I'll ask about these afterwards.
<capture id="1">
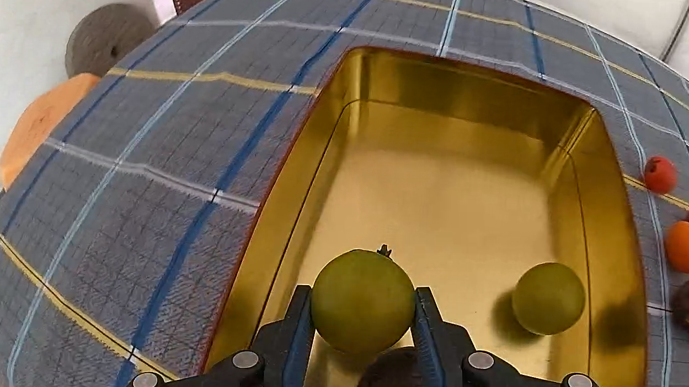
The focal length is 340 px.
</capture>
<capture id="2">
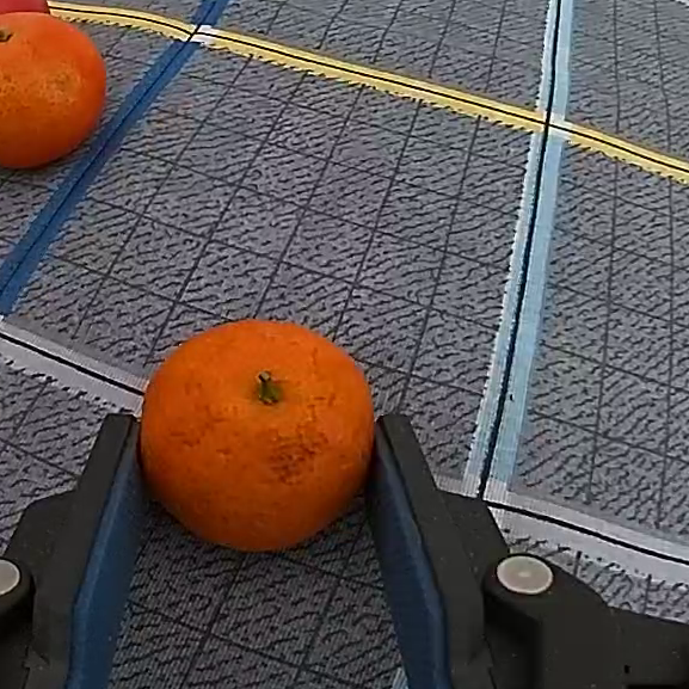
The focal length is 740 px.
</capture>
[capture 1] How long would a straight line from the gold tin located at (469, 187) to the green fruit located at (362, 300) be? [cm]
The gold tin located at (469, 187) and the green fruit located at (362, 300) are 13 centimetres apart.
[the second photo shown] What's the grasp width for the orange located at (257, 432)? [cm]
The orange located at (257, 432) has a width of 4 centimetres.
